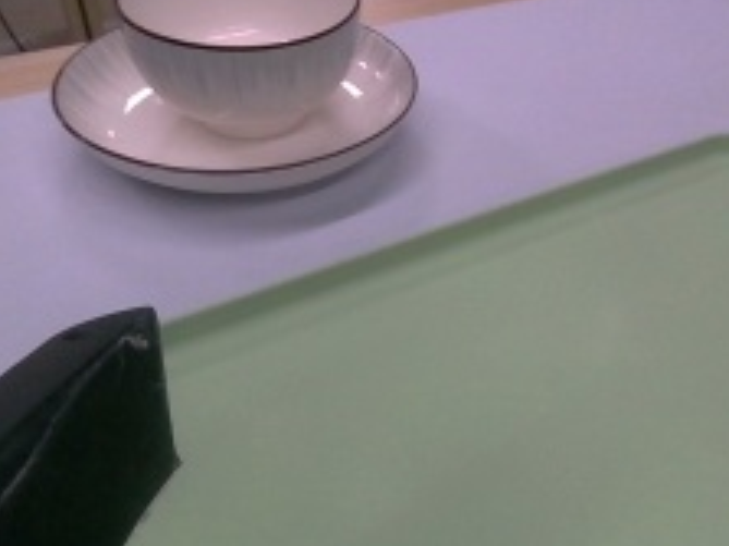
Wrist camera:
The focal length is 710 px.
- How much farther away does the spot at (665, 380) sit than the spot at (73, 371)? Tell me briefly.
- The spot at (665, 380) is 18.5 cm farther back.
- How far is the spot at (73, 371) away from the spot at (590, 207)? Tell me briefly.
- Roughly 30.1 cm in a straight line.
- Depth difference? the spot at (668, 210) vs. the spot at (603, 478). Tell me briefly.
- Roughly 11.2 cm.
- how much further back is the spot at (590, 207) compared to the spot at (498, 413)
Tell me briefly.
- By about 9.1 cm.
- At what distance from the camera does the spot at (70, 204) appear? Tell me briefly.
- I'd estimate 33.3 cm.
